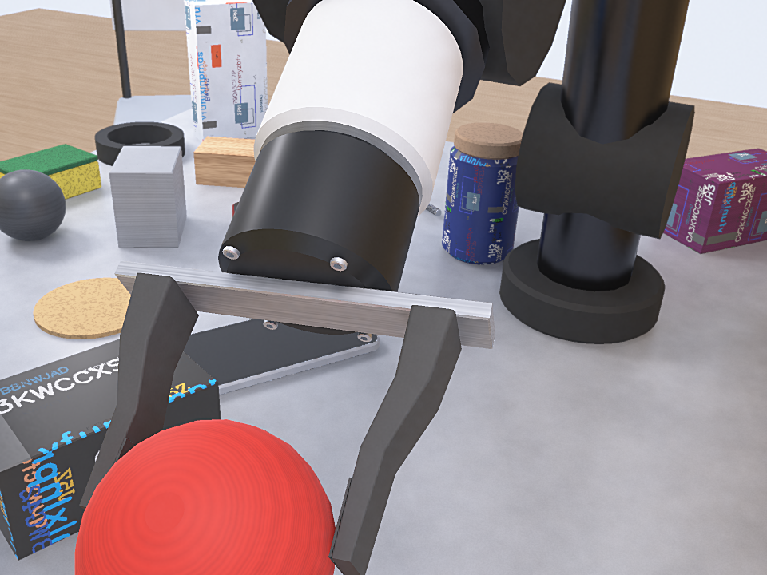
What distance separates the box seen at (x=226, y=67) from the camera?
98.7 cm

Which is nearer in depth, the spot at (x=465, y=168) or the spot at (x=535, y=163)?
the spot at (x=535, y=163)

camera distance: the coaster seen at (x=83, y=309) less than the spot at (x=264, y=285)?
no

